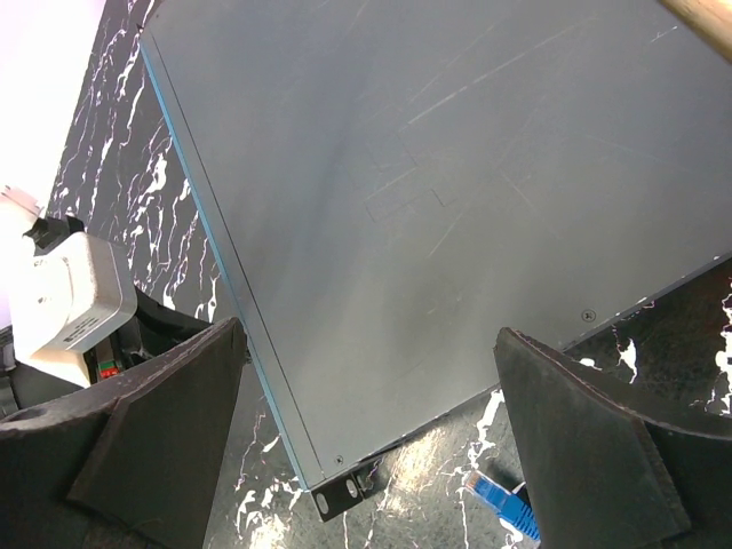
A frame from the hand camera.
Question: Would the spot at (254, 355) be more than 7 inches from the camera in this shot?
Answer: Yes

Question: Say how far the spot at (212, 407) is from the spot at (28, 120).
Answer: 26.9 inches

Question: how far is it the spot at (42, 111) to the spot at (469, 487)
Answer: 28.0 inches

Question: How far back from the lens is the spot at (469, 487)?
Answer: 10.0 inches

Question: Find the depth of the spot at (28, 120).
Answer: 23.5 inches

Question: Work out whether the spot at (15, 273) or the spot at (42, 111) is the more distant one.
Answer: The spot at (42, 111)

Question: How far from the camera would you say the spot at (212, 407) is?
Answer: 4.7 inches

Question: Is the spot at (553, 65) out past 20 inches from the camera?
Answer: No

